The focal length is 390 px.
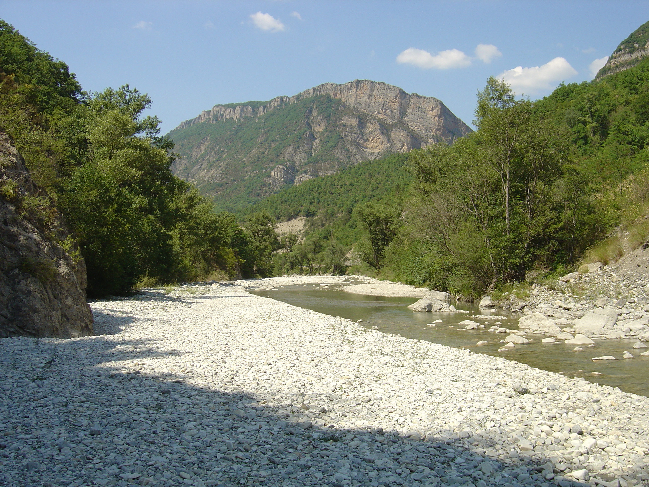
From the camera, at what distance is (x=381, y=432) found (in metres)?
6.36

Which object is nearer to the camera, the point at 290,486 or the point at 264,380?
the point at 290,486

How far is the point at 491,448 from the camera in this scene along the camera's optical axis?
593 cm

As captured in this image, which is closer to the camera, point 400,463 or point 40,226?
point 400,463

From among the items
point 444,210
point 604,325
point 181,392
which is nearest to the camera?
point 181,392

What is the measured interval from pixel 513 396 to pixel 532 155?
20985 mm

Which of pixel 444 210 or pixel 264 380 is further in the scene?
pixel 444 210

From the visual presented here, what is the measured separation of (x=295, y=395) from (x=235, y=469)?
2.99 metres

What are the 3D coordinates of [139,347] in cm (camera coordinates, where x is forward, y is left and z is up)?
(1066, 512, -287)

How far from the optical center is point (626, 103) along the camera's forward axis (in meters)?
47.6

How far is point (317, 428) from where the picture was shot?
20.9 ft

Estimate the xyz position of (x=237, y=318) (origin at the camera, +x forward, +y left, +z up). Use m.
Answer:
(17.47, 3.93, -3.39)

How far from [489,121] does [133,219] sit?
22623 mm

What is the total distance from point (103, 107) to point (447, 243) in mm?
28676

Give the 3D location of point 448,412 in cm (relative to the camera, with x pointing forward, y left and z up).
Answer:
(722, -232, -317)

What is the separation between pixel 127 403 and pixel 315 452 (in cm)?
339

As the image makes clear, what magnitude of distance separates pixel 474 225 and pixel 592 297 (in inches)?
358

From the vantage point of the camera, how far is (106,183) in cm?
2080

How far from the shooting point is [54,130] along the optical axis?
2720 cm

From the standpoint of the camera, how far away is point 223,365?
9.42 metres

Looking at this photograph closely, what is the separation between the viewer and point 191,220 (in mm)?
44750

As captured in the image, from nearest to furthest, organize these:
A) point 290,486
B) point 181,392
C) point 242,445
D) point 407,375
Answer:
point 290,486, point 242,445, point 181,392, point 407,375

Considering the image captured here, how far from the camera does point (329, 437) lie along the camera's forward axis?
6.08 metres
